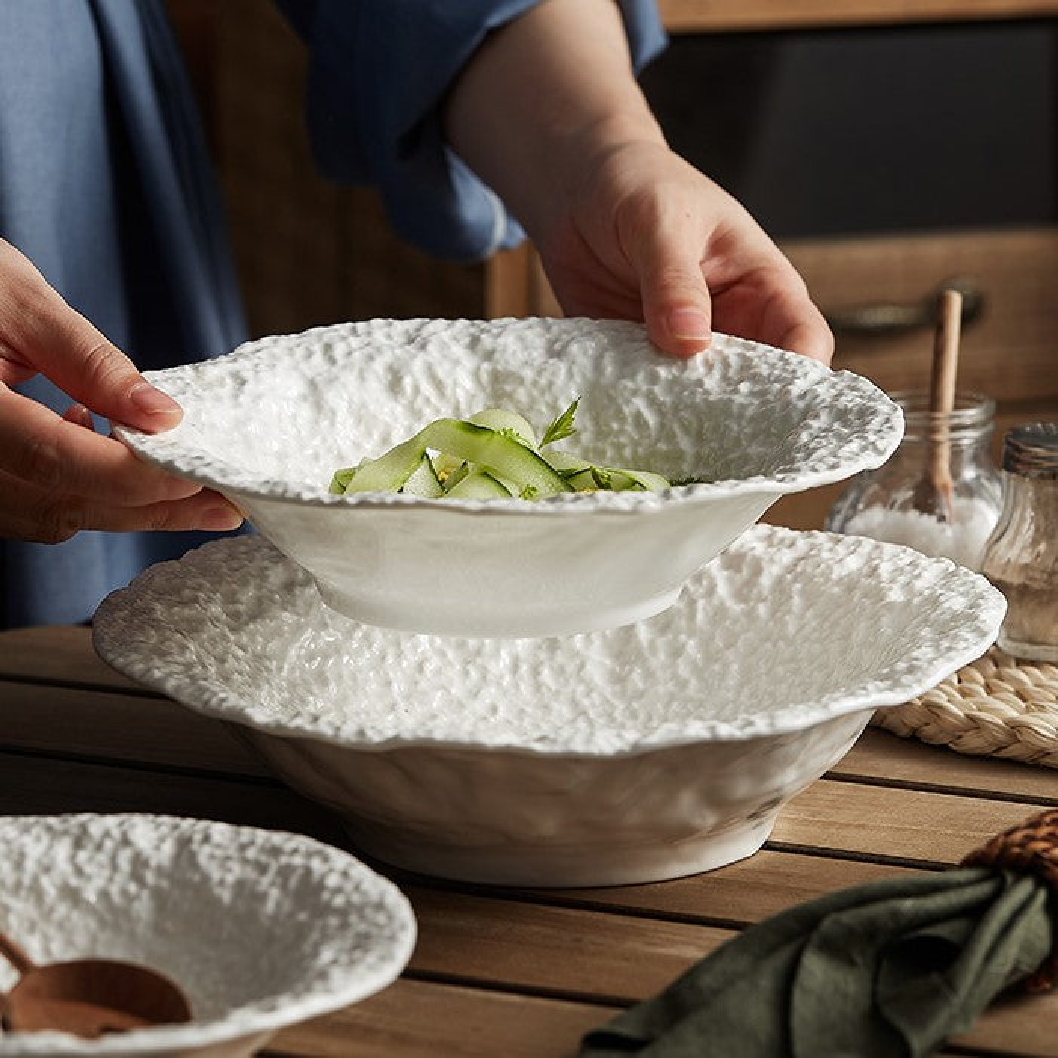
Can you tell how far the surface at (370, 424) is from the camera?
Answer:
100.3 centimeters.
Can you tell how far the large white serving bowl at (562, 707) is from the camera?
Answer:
97.8 centimeters.
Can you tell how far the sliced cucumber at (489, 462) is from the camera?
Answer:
93.2 centimeters.
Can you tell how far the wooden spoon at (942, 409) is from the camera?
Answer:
113.0 centimeters.
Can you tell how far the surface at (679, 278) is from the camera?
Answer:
102.6 centimeters.
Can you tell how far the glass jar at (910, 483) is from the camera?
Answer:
113.4 centimeters.
